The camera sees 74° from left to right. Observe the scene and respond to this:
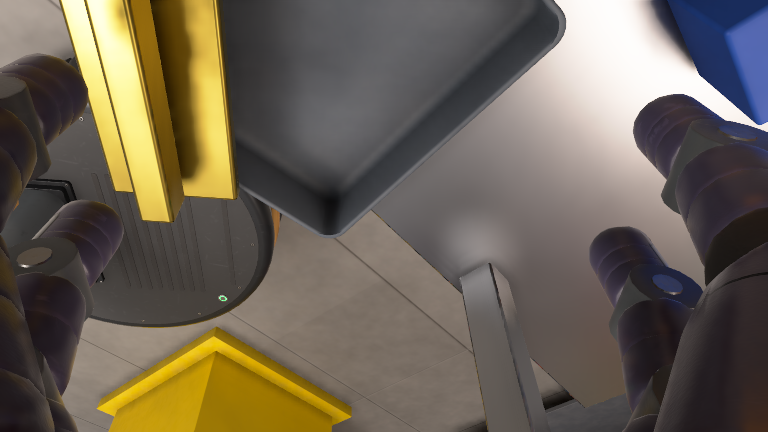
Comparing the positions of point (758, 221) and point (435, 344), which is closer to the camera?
point (758, 221)

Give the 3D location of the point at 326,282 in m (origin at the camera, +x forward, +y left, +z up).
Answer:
(1.470, 0.166, -0.192)

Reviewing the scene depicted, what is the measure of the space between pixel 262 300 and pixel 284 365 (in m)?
0.336

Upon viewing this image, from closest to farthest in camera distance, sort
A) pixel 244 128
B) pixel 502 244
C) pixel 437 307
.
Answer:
pixel 244 128 < pixel 502 244 < pixel 437 307

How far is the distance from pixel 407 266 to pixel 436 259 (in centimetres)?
112.2

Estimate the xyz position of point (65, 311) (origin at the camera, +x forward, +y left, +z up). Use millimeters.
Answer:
(121, 76, -23)

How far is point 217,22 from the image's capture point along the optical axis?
0.596ft

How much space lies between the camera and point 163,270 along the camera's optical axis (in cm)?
105.5

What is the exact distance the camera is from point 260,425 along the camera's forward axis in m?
1.589

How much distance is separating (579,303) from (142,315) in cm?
105.6

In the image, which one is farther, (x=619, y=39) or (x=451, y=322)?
(x=451, y=322)

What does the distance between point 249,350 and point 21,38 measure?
1050mm

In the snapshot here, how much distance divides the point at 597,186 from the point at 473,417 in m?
1.891

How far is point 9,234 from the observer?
807 mm

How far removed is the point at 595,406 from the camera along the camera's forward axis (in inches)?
69.66

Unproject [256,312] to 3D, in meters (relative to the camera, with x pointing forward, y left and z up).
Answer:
(1.548, 0.388, -0.294)

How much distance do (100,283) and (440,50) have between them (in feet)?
3.516

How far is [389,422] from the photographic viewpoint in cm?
199.3

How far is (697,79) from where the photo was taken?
247 millimetres

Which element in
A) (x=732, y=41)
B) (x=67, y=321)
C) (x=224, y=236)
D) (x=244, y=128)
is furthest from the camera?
(x=224, y=236)

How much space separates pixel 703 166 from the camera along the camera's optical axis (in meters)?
0.108

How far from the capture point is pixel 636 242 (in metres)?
0.157

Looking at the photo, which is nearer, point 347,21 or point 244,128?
point 347,21
